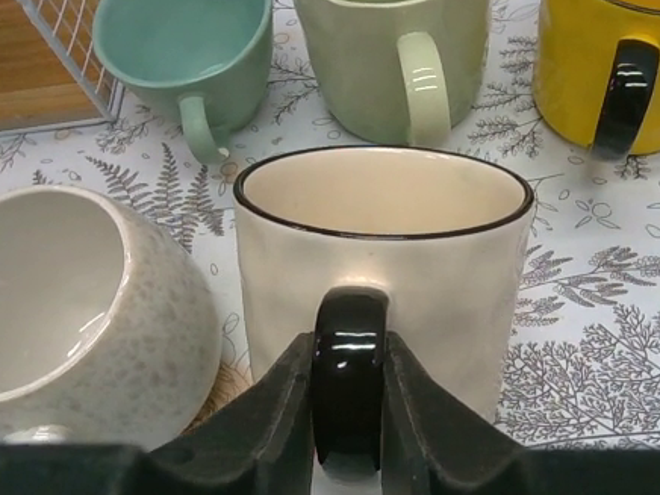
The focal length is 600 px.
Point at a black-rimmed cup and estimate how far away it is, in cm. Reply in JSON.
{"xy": [380, 218], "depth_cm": 19.4}
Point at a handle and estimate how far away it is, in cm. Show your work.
Position in the image: (627, 102)
Edge pixels: (611, 159), (641, 42)
Span in pixels = √((641 − 611)² + (159 − 42)²) = 121 px
Actual span ≈ 4.1 cm
Depth = focal length × actual span ÷ span in pixels = 600 × 4.1 ÷ 121 = 20.3 cm
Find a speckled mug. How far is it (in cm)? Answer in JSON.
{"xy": [58, 321], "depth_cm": 25.7}
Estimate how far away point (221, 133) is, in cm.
29.6
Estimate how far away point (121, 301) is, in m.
0.176
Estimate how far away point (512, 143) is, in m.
0.288
